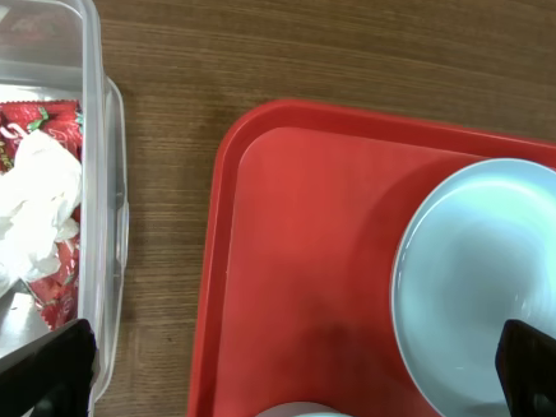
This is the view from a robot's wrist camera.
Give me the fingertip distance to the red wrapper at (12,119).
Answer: 8.1 inches
